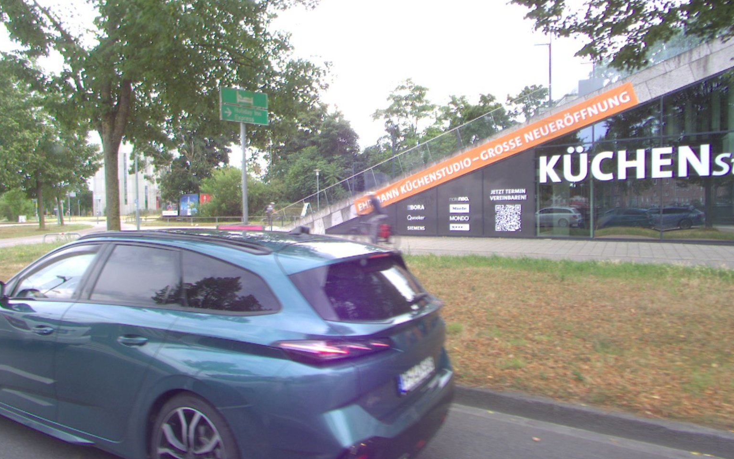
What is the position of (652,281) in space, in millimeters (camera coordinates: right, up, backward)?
(5138, -900, -8666)

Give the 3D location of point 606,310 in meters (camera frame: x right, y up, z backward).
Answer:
(3.29, -1.07, -6.61)

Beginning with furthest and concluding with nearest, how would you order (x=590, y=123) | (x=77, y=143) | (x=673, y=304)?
(x=77, y=143)
(x=590, y=123)
(x=673, y=304)

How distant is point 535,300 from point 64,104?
946 centimetres

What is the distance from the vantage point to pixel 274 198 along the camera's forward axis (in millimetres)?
53793

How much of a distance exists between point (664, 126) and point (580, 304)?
22.9 metres

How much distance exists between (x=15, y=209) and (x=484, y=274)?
84819 mm

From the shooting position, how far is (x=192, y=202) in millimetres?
53175

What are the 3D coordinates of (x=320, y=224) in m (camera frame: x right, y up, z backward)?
(-2.39, 0.29, -23.61)

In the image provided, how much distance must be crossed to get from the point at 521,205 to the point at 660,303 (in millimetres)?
11490

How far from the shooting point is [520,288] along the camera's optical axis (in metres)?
8.22

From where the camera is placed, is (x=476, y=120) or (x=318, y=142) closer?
(x=476, y=120)

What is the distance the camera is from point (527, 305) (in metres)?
6.90

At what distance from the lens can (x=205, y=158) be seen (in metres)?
59.3

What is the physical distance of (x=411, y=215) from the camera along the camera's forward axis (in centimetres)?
2077

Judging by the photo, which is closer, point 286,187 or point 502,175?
point 502,175

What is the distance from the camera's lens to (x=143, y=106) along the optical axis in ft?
31.1

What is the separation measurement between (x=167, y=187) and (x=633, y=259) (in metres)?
59.2

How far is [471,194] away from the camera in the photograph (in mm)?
19209

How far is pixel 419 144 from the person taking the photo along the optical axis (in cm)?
4947

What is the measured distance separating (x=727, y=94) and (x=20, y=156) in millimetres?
42347

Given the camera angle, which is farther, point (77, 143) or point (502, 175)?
point (77, 143)

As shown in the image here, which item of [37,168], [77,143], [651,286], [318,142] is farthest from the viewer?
[318,142]
